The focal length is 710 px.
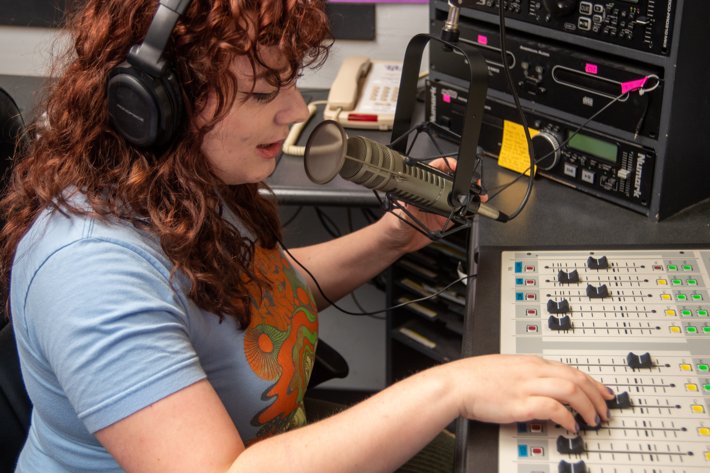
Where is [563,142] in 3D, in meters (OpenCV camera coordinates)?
(0.34, -0.15, 1.15)

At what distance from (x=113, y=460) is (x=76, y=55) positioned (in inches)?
18.0

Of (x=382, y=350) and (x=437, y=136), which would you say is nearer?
(x=437, y=136)

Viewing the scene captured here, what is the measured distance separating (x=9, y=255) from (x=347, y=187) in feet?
1.96

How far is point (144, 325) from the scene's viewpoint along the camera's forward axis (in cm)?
68

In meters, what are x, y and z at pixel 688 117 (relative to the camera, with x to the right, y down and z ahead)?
(0.49, -0.17, 1.02)

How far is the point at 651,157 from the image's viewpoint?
104cm

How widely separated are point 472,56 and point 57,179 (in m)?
0.48

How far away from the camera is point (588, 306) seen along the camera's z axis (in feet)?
2.82

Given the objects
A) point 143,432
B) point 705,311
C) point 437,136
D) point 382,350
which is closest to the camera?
point 143,432

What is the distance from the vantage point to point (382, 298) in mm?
2066

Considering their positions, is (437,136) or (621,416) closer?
(621,416)

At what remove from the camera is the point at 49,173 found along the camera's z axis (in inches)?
31.2

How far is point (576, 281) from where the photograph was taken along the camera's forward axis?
2.98ft

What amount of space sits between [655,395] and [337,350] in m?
1.30

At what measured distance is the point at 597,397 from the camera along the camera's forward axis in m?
0.70

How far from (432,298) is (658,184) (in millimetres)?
617

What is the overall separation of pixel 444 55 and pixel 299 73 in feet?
1.89

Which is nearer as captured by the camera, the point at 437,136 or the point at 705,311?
the point at 705,311

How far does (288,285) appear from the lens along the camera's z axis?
0.98 meters

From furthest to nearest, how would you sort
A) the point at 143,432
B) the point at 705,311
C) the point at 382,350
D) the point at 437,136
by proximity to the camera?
the point at 382,350, the point at 437,136, the point at 705,311, the point at 143,432

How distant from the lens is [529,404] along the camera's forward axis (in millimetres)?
687

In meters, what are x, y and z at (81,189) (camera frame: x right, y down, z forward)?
(-0.29, -0.05, 0.77)
